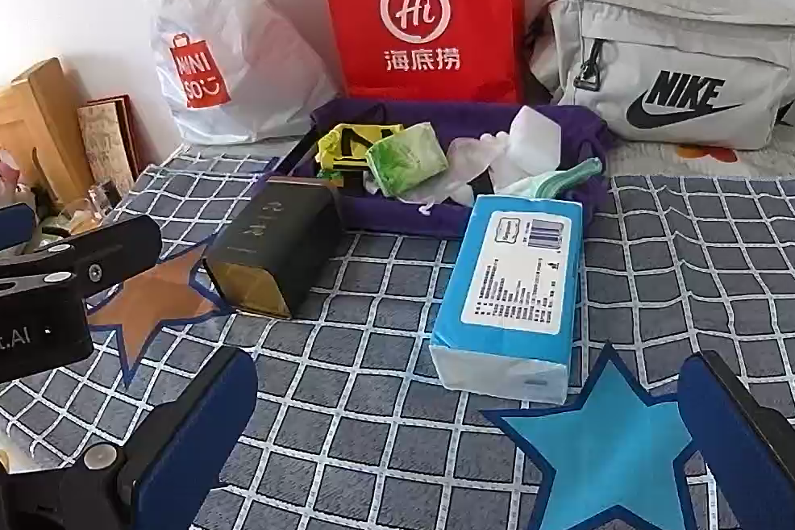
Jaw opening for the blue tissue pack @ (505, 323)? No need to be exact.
About 9 centimeters.

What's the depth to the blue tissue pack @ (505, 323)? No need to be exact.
I'd say 31 centimeters.

